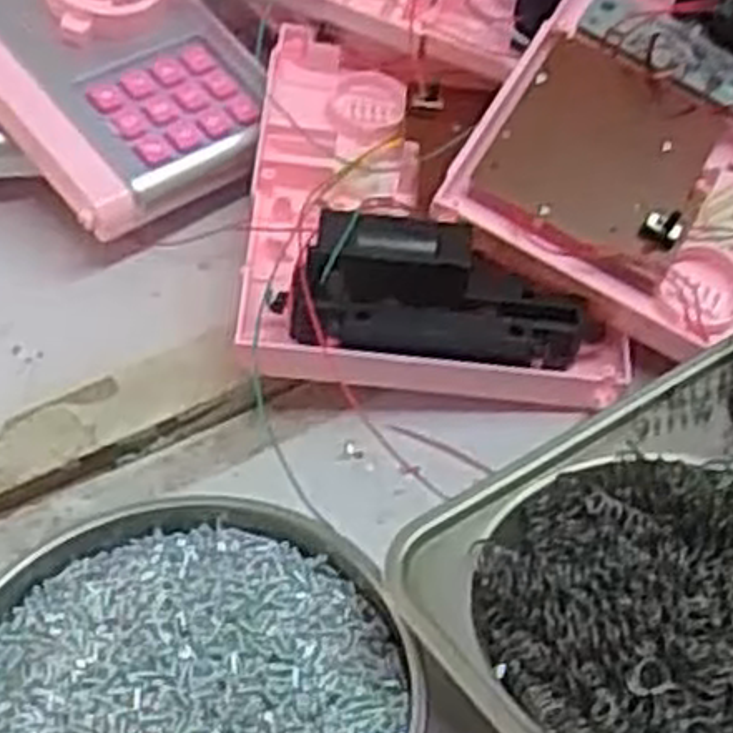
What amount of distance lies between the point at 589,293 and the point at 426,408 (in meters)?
0.07

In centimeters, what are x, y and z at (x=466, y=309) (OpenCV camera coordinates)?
(3.3, -1.8, 41.1)

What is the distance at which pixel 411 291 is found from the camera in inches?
16.07

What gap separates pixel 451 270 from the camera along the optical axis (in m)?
0.41

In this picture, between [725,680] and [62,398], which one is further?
[62,398]

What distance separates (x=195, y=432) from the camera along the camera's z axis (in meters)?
0.43

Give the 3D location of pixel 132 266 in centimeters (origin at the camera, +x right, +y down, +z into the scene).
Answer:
(-8.9, -3.8, 48.4)

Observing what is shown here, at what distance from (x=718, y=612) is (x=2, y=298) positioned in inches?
11.51

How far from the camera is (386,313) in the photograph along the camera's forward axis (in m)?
0.41

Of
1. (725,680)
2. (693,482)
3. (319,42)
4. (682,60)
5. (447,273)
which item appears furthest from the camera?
(319,42)

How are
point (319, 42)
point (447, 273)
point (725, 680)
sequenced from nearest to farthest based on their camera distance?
point (725, 680), point (447, 273), point (319, 42)

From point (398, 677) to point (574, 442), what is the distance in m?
0.09

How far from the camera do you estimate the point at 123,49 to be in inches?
19.67

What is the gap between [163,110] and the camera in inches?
19.43

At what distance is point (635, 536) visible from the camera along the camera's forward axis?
1.134 ft

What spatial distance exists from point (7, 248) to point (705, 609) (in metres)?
0.31

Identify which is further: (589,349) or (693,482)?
(589,349)

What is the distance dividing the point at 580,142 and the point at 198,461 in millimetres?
175

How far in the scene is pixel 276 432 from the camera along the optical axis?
1.412 feet

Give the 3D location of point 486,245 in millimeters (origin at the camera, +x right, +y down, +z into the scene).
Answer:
(40, -40, 419)

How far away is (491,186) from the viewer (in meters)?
0.43

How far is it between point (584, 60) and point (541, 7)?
0.03m

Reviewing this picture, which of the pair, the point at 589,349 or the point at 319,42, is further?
the point at 319,42
